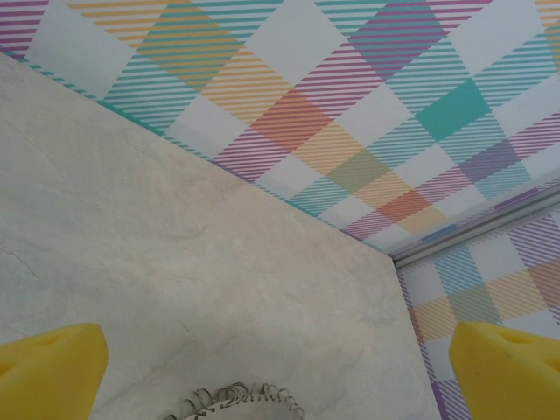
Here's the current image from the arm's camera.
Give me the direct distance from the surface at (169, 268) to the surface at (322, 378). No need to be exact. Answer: My estimate is 0.27 m.
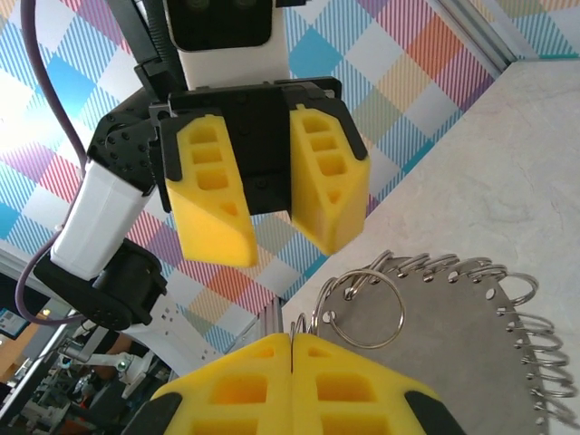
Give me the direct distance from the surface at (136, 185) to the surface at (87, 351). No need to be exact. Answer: My estimate is 0.92 m.
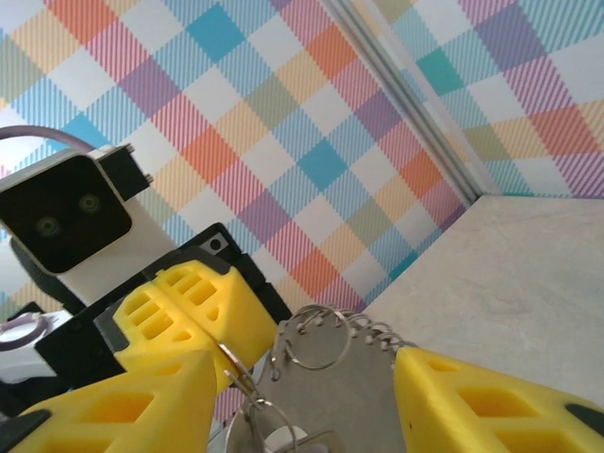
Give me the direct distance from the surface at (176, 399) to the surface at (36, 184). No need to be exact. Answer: My estimate is 0.12 m.
